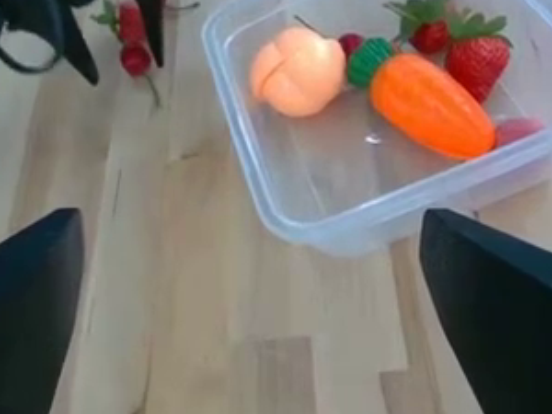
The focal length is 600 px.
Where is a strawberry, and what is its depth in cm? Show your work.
Pixel: (479, 52)
Endpoints: (448, 54), (508, 60)
Size in the image = √((508 - 448)² + (60 - 54)²) = 60 px
Real size ≈ 3.0 cm
Distance from the camera = focal length · real size / size in the image = 600 · 3.0 / 60 = 30.0 cm
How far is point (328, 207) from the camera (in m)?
0.329
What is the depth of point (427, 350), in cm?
26.9
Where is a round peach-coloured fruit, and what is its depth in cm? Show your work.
Pixel: (299, 67)
Endpoints: (256, 55), (341, 90)
Size in the image = √((341 - 256)² + (90 - 55)²) = 92 px
Real size ≈ 5.3 cm
Distance from the camera = focal length · real size / size in the image = 600 · 5.3 / 92 = 34.6 cm
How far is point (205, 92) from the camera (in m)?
0.419
